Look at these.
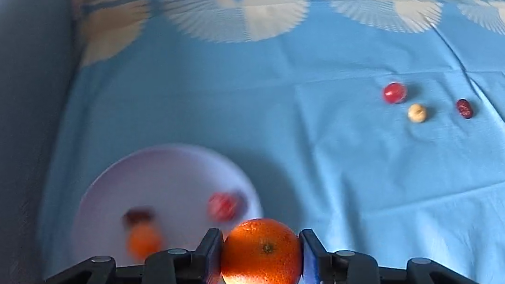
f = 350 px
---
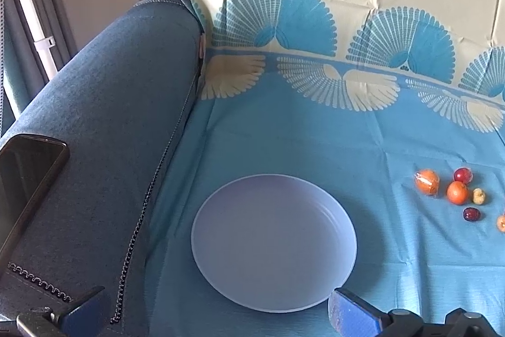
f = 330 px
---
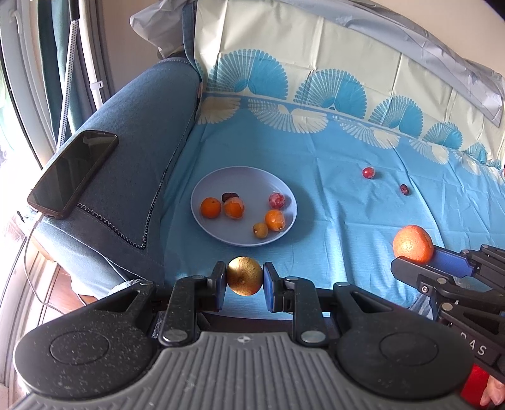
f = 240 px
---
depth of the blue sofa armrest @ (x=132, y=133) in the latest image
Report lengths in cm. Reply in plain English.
Maybe 35.5 centimeters.

